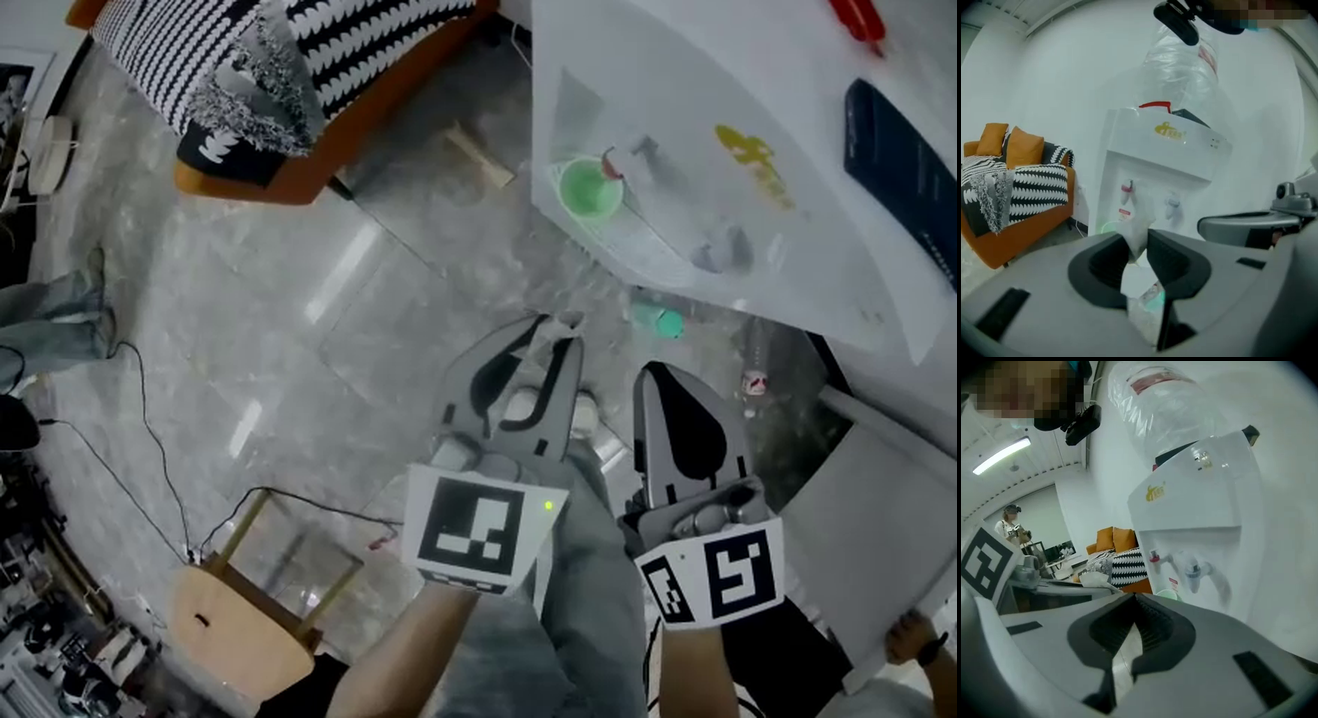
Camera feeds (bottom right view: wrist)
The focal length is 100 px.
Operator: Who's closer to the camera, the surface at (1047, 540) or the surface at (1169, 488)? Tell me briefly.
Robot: The surface at (1169, 488).
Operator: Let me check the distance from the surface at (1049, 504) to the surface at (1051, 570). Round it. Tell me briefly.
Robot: Roughly 1.8m in a straight line.
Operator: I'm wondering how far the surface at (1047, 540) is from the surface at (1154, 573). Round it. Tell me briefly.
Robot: roughly 3.4m
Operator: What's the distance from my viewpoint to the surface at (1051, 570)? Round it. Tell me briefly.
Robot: Depth: 2.3m.
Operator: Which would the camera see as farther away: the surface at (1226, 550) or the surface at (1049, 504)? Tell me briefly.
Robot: The surface at (1049, 504) is further away.
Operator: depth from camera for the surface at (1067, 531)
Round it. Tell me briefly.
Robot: That's 2.6m.
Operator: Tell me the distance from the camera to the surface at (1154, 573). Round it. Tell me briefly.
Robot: Maybe 0.3m.
